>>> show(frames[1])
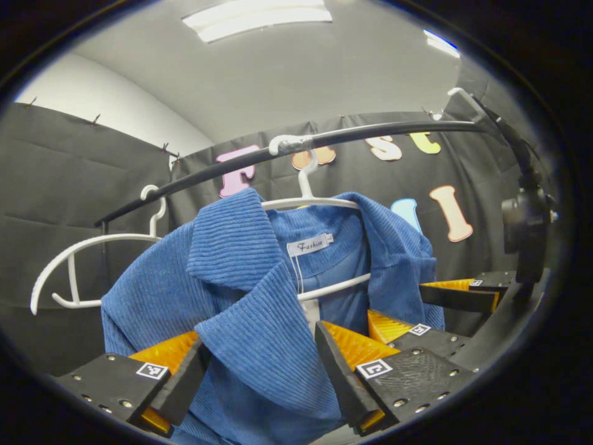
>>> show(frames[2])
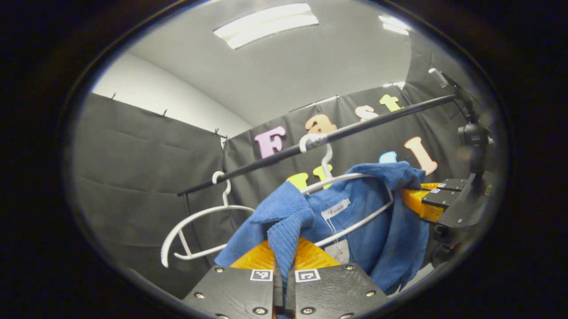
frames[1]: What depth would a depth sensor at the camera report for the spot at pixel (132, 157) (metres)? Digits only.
0.823
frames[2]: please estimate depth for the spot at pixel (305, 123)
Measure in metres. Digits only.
1.159
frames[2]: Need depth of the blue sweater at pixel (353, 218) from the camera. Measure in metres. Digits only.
0.205
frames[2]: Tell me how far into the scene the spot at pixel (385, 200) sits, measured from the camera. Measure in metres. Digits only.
0.197
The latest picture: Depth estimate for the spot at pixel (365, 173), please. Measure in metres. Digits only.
0.228
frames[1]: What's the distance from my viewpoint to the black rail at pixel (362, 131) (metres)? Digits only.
0.220
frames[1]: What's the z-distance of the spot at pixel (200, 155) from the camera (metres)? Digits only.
1.160
